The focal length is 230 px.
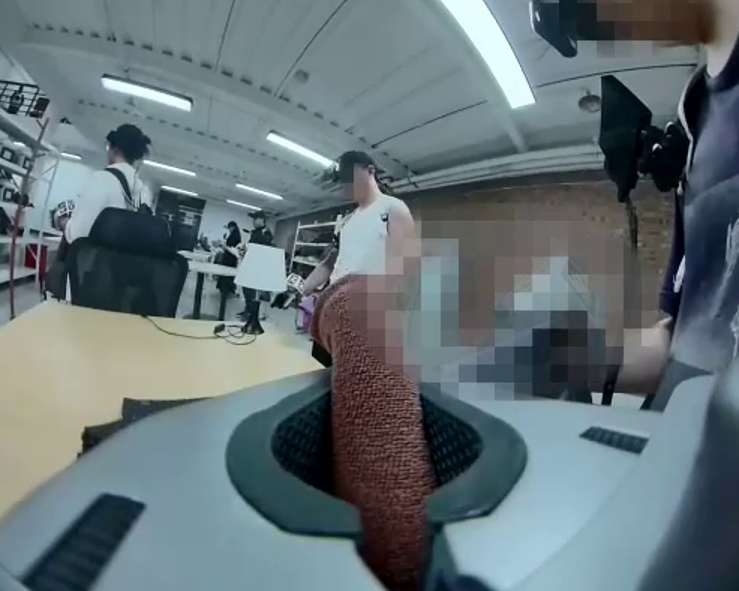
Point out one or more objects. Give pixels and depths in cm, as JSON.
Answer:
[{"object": "rust-brown cloth", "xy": [376, 434], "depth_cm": 7.4}]

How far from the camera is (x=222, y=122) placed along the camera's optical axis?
235.4cm

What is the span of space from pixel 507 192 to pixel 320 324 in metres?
3.16

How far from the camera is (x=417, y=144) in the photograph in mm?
2579

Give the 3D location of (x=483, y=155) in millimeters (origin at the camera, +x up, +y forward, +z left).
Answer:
(1847, 2491, -1564)

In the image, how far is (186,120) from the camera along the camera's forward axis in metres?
2.23

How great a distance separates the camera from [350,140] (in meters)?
2.59

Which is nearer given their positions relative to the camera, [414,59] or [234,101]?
[414,59]

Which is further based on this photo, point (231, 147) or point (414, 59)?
point (231, 147)

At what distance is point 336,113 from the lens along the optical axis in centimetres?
214.9

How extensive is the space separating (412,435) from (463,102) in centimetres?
266.6

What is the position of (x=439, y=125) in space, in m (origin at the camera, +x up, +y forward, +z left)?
(1.940, 2.094, -0.833)

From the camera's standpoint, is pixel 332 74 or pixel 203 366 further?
pixel 332 74

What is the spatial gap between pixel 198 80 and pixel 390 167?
108.14 inches

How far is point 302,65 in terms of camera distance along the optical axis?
1.41 m

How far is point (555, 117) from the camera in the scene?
1434mm

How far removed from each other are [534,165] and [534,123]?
46.1cm

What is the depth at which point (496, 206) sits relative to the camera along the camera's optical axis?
250.7 centimetres
